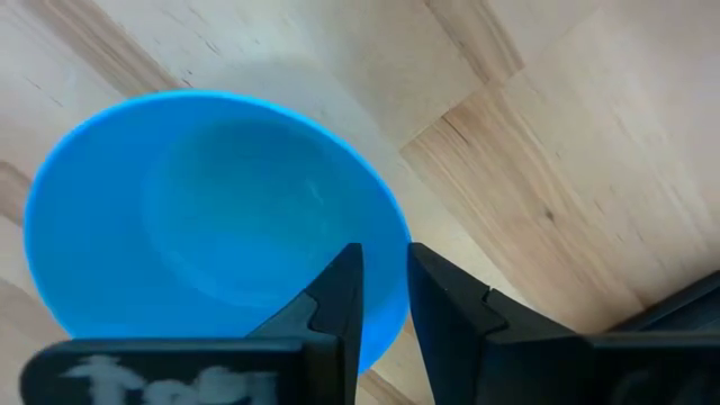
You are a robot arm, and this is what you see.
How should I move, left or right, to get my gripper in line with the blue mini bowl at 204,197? The lateral correction needed for the blue mini bowl at 204,197 is to the left.
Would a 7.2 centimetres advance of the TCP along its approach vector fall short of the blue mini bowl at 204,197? no
